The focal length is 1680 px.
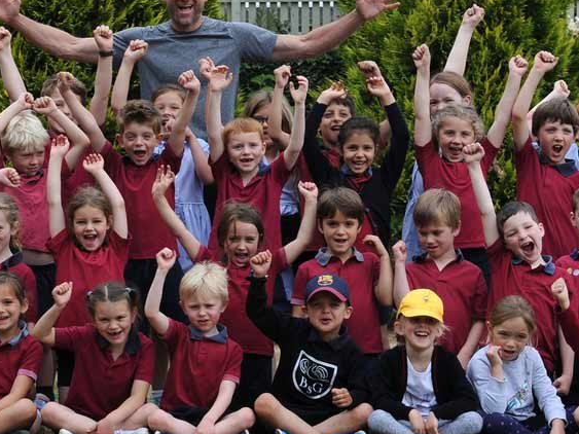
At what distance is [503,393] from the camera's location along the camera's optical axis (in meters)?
7.63

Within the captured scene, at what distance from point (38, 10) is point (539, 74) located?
532 cm

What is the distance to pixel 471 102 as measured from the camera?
29.3 feet

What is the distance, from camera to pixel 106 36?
330 inches

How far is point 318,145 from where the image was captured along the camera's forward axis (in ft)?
27.9

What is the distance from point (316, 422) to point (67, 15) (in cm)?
576

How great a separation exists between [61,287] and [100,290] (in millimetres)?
181

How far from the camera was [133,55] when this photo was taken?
844 centimetres

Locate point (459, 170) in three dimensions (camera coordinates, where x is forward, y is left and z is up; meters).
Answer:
(8.47, -0.85, 0.24)

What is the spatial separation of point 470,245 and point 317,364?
118cm

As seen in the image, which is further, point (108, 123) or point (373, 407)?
point (108, 123)

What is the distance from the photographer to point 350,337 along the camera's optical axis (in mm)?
7802

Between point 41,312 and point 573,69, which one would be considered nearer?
point 41,312

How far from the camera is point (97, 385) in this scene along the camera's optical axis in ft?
25.6

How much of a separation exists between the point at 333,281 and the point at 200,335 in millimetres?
677

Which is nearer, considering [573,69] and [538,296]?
[538,296]

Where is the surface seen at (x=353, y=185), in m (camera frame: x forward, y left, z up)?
(8.43, -0.32, 0.16)

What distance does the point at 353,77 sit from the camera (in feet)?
41.0

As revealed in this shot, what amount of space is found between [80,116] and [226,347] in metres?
1.40

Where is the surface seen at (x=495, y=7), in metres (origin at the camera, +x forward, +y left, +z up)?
(12.33, -1.50, 1.53)

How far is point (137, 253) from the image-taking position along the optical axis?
8.43 metres
